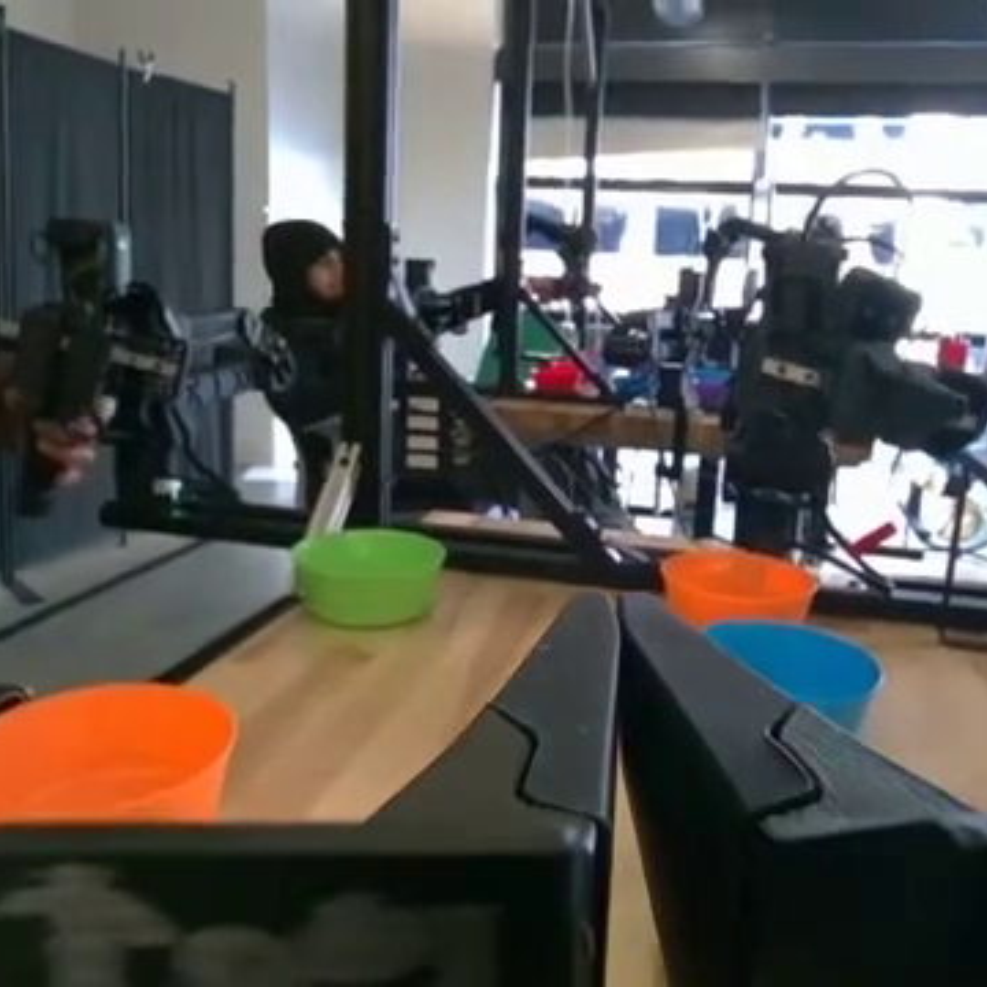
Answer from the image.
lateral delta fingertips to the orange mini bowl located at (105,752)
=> The sideways correction needed to align the end effector with the orange mini bowl located at (105,752) is 23.1 centimeters to the left.
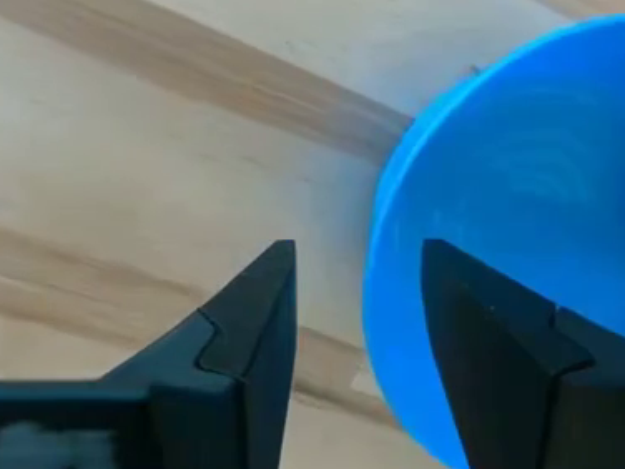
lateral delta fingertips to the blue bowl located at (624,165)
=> The sideways correction needed to align the end effector with the blue bowl located at (624,165) is 7.9 centimeters to the right.
